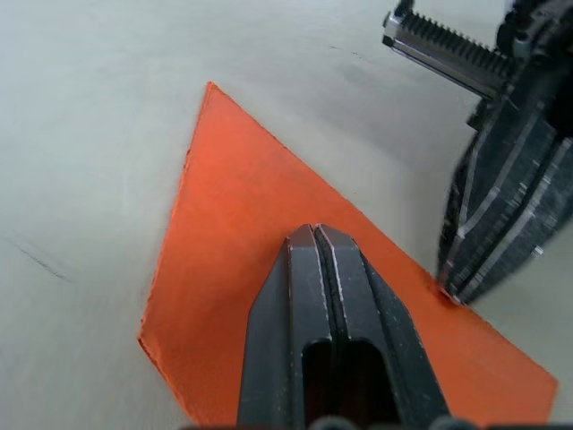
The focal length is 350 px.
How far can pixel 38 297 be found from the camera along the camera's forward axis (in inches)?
3.45

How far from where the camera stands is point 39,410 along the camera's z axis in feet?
0.254

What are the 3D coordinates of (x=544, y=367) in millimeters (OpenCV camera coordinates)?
(71, 42, 96)

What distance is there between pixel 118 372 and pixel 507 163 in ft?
0.351

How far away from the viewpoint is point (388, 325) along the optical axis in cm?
6.1

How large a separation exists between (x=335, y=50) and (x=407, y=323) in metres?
0.138

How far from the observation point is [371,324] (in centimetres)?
6.0

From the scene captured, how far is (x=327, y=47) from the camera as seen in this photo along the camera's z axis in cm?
16.2

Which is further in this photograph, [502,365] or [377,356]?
[502,365]

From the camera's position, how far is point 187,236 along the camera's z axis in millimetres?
98

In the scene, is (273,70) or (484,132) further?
(273,70)

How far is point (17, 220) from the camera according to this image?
0.099m

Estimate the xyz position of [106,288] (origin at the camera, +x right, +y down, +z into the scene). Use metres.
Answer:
(-0.046, 0.019, 0.090)

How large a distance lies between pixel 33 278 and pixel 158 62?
0.308ft

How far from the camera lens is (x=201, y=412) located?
7.6cm

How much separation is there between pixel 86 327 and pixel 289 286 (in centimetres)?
5.4

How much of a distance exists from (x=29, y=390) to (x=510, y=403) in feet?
0.380

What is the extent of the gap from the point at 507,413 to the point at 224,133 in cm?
11.2

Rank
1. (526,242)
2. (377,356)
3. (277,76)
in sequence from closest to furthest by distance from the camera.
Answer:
(377,356) < (526,242) < (277,76)

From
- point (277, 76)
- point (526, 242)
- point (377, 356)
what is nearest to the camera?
point (377, 356)

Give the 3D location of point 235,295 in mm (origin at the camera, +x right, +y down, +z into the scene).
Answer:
(-14, 21, 92)

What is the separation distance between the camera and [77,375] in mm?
79
